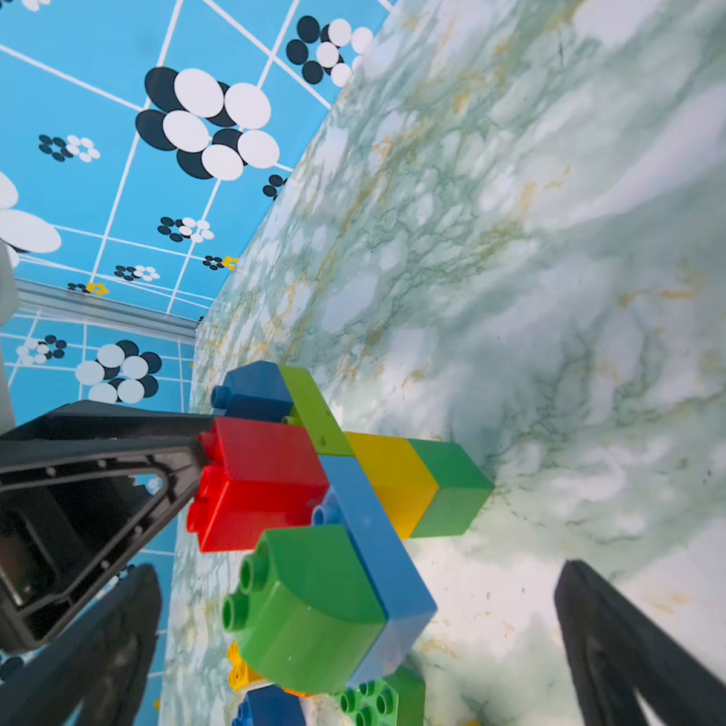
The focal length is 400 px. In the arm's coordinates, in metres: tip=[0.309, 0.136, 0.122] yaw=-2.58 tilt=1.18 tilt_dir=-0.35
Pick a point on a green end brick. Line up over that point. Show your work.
Green end brick: at (302, 613)
Going straight down, the gripper lands at: (597, 563)
Error right in the image ≈ -0.017 m
Error up in the image ≈ -0.008 m
Image right, in the arm's axes = (cos(yaw), sin(yaw)) = (cos(-2.58), sin(-2.58)) = (-0.846, -0.533)
Image up, in the arm's axes = (-sin(yaw), cos(yaw)) = (0.533, -0.846)
Move = error right · image right + error up · image up = -0.017 · (-0.846, -0.533) + (-0.008) · (0.533, -0.846) = (0.010, 0.016) m
Goal = tip + move = (0.309, 0.136) + (0.010, 0.016) = (0.319, 0.152) m
Length of the move = √(0.010² + 0.016²) = 0.019 m
Lined up before the move (within 0.02 m)? 0.019 < 0.02, so yes
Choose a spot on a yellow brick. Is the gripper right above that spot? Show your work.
Yellow brick: at (403, 482)
Going straight down, the gripper lands at: (597, 563)
Error right in the image ≈ -0.047 m
Error up in the image ≈ 0.027 m
Image right, in the arm's axes = (cos(yaw), sin(yaw)) = (cos(-2.58), sin(-2.58)) = (-0.846, -0.533)
Image up, in the arm's axes = (-sin(yaw), cos(yaw)) = (0.533, -0.846)
Move = error right · image right + error up · image up = -0.047 · (-0.846, -0.533) + 0.027 · (0.533, -0.846) = (0.054, 0.002) m
Goal = tip + move = (0.309, 0.136) + (0.054, 0.002) = (0.363, 0.138) m
Length of the move = √(0.054² + 0.002²) = 0.054 m
Lined up (within 0.02 m)? 0.054 ≥ 0.02, so no
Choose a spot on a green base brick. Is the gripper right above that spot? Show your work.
Green base brick: at (310, 414)
Going straight down, the gripper lands at: (597, 563)
Error right in the image ≈ -0.069 m
Error up in the image ≈ 0.054 m
Image right, in the arm's axes = (cos(yaw), sin(yaw)) = (cos(-2.58), sin(-2.58)) = (-0.846, -0.533)
Image up, in the arm's axes = (-sin(yaw), cos(yaw)) = (0.533, -0.846)
Move = error right · image right + error up · image up = -0.069 · (-0.846, -0.533) + 0.054 · (0.533, -0.846) = (0.087, -0.009) m
Goal = tip + move = (0.309, 0.136) + (0.087, -0.009) = (0.396, 0.127) m
Length of the move = √(0.087² + (-0.009)²) = 0.087 m
Lined up (within 0.02 m)? 0.087 ≥ 0.02, so no
